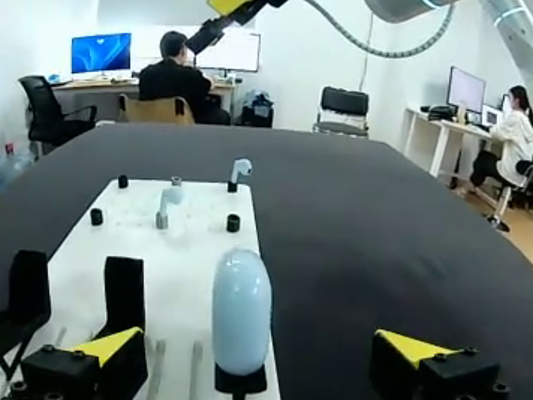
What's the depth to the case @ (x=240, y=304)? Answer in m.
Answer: 0.110
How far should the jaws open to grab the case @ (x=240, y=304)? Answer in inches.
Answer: 0.9
